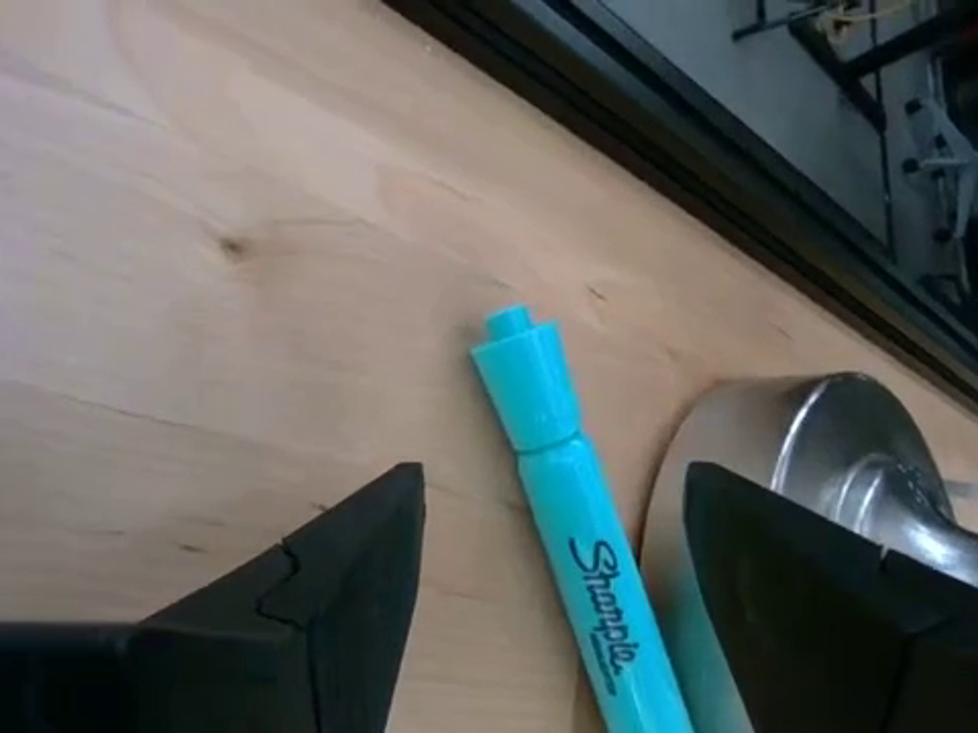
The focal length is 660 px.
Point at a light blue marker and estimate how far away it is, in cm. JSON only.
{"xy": [520, 355], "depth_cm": 12.9}
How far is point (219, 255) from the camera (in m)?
0.105
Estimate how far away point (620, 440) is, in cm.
16.0
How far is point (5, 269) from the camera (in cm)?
8.6
